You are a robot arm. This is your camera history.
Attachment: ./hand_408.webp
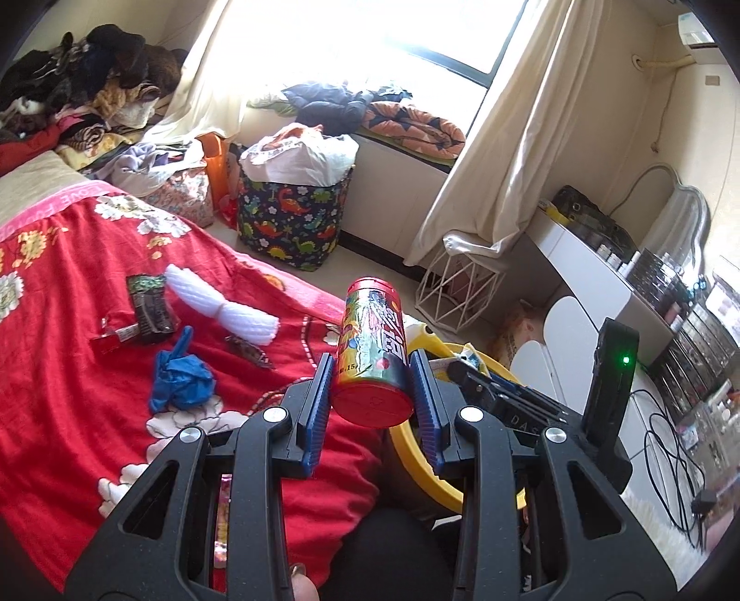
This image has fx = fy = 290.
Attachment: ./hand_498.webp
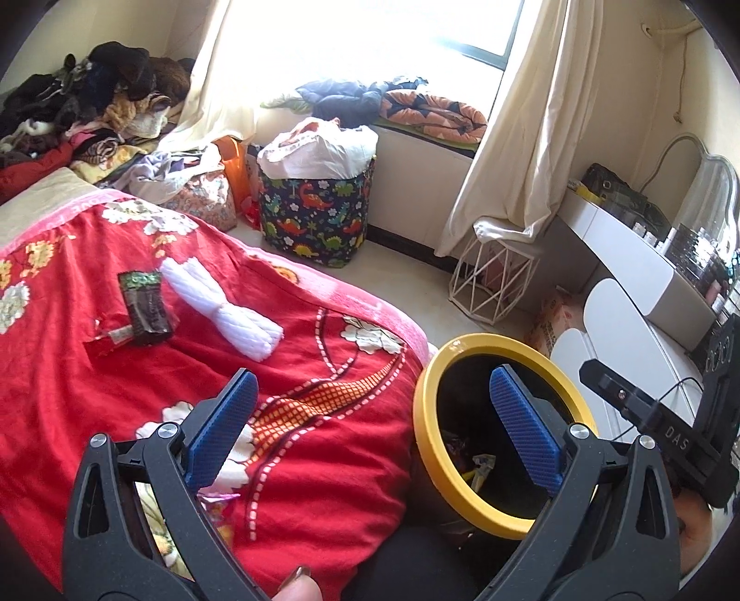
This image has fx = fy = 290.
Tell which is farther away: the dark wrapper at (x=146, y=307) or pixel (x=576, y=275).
pixel (x=576, y=275)
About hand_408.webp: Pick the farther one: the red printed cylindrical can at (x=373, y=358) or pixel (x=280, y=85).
pixel (x=280, y=85)
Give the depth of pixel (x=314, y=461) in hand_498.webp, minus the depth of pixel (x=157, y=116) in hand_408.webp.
-82.1 centimetres
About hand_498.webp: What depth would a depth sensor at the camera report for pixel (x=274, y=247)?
132.5 centimetres
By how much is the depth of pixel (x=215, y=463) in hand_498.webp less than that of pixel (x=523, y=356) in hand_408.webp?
81.3 centimetres
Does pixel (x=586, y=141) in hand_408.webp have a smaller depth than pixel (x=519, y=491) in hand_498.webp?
no
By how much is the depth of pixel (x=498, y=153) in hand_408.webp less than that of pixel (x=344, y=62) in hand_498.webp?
19.8 centimetres
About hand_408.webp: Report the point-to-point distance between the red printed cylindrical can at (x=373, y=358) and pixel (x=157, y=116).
183.1 centimetres
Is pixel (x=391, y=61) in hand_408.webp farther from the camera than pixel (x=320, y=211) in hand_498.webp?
yes
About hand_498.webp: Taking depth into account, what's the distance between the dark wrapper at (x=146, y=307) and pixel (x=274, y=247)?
116.3 centimetres
